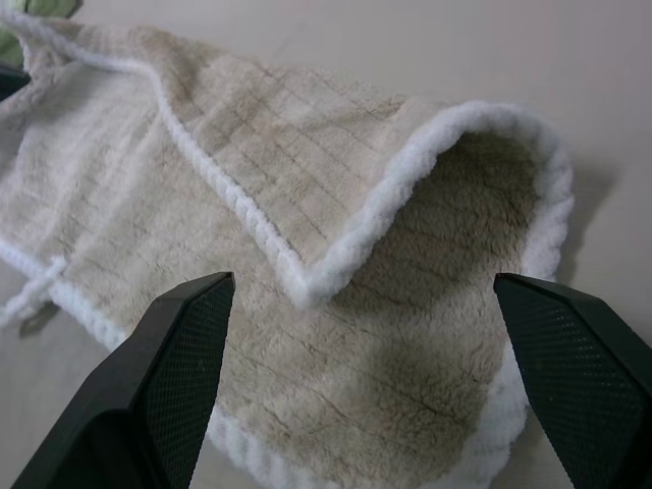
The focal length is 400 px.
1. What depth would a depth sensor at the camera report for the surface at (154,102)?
22.7 cm
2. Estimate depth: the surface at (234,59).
20.6 cm
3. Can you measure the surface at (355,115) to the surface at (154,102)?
13.5 cm
